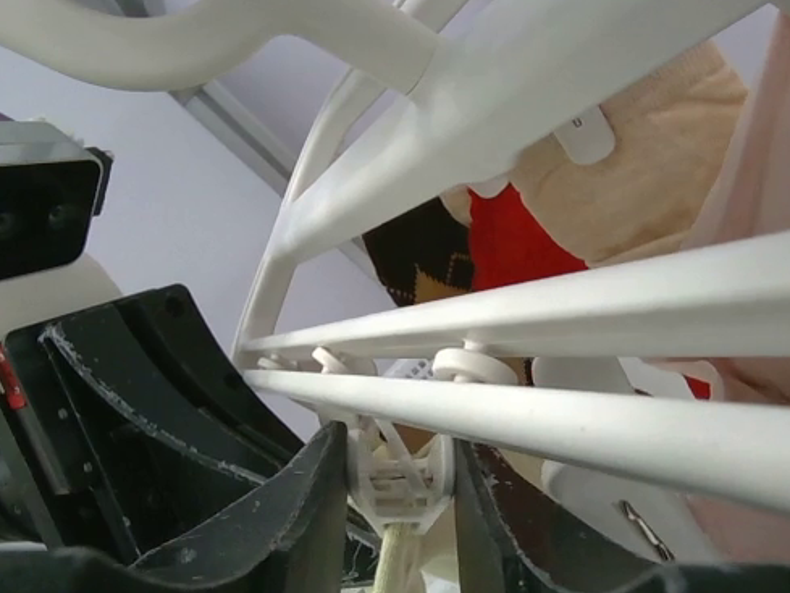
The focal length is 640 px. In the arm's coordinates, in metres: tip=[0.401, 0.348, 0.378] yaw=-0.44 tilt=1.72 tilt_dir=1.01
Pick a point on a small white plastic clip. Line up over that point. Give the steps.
Small white plastic clip: pixel (398, 475)
Where the gripper would land: (404, 435)
Error right in the picture ≈ -0.001 m
Error up in the picture ≈ -0.013 m
Picture right, in the arm's axes = (cos(yaw), sin(yaw)) = (cos(-0.44), sin(-0.44)) = (0.905, -0.426)
Picture up, in the arm's axes = (-sin(yaw), cos(yaw)) = (0.426, 0.905)
Move = error right × picture right + error up × picture up = -0.001 × (0.905, -0.426) + (-0.013) × (0.426, 0.905) = (-0.006, -0.011) m
New position = tip + move = (0.401, 0.348) + (-0.006, -0.011) = (0.395, 0.337) m
Distance to move = √((-0.006)² + (-0.011)²) = 0.013 m
Lined up before moving (within 0.02 m)? 0.013 < 0.02, so yes
